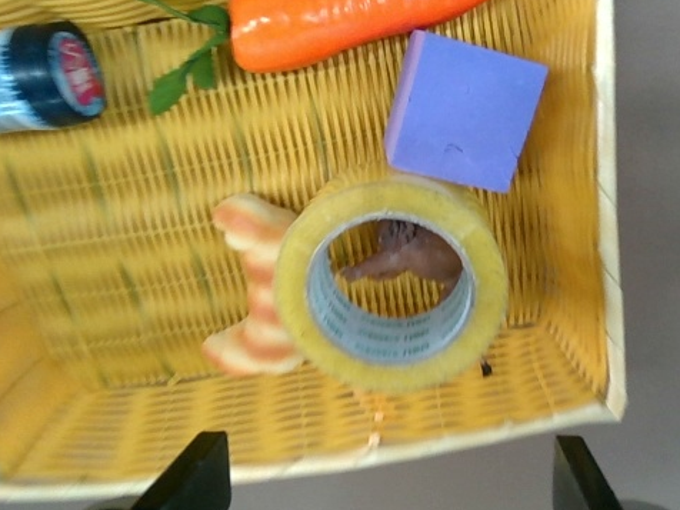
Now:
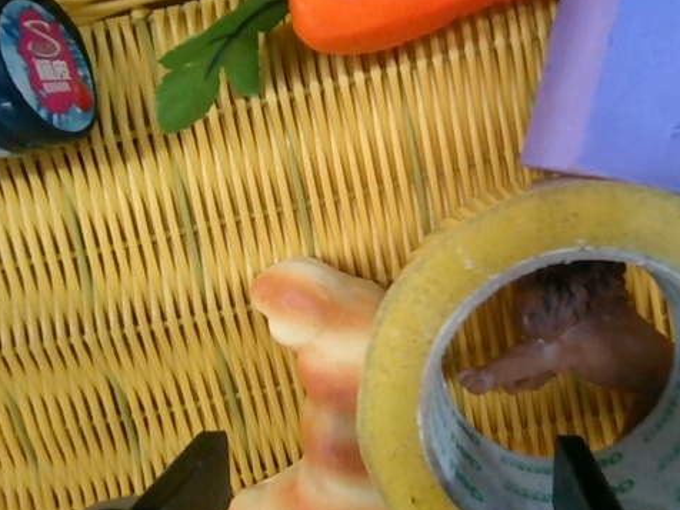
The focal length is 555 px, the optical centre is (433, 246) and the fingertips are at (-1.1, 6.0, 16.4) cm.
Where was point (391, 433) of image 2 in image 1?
[290, 301]
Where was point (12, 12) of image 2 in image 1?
[54, 43]
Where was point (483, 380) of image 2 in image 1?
[355, 273]
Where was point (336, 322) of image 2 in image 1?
[266, 237]
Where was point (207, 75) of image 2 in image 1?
[181, 80]
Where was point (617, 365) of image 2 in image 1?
[431, 267]
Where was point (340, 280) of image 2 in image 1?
[269, 211]
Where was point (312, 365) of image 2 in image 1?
[252, 261]
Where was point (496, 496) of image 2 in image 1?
[351, 334]
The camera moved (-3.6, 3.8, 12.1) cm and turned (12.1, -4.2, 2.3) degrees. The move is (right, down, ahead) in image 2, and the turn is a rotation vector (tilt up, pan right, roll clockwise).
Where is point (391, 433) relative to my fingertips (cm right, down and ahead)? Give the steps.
Same point in image 1: (290, 301)
Lens distortion: small
Without the rotation = (290, 301) rotated by (-12.1, 4.2, -2.3) degrees = (332, 427)
Shift in x = 332 - 391 = -59 px
Pixels from centre = 332 - 433 = -101 px
Depth = (focal length · move right - pixels from centre · move ahead) / shift = (555 · (-3.6) - (-101) · 12.1) / (-59) = (-1998 - (-1222.1)) / (-59) = -775.9 / (-59) = 13.2 cm
Right of the camera = (x - centre x) · depth / focal length = (391 - 433) · 13.2 / 555 = -1.0 cm
Down from the camera = (y - centre y) · depth / focal length = (433 - 246) · 13.2 / 555 = 4.4 cm
Offset = (right, down, depth) - fingertips = (-1.0, 4.4, 13.2) - (-1.1, 6.0, 16.4) = (0.1, -1.6, -3.2) cm
Would closing now pinch that exact spot? no
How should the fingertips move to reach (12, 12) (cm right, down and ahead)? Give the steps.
Same point in image 1: (54, 43)
Lens distortion: small
Without the rotation = (54, 43) rotated by (-12.1, 4.2, -2.3) degrees = (122, 187)
Shift in y = 187 - 12 = 175 px
Pixels from centre = 187 - 246 = -59 px
Depth = (focal length · move down - pixels from centre · move ahead) / shift = (555 · 3.8 - (-59) · 12.1) / 175 = (2109 - (-713.9)) / 175 = 2822.9 / 175 = 16.1 cm
Right of the camera ≈ -12.4 cm
Down from the camera ≈ -6.9 cm
Offset = (right, down, depth) - fingertips = (-12.4, -6.9, 16.1) - (-1.1, 6.0, 16.4) = (-11.3, -12.9, -0.3) cm
Would closing now pinch that exact spot? no
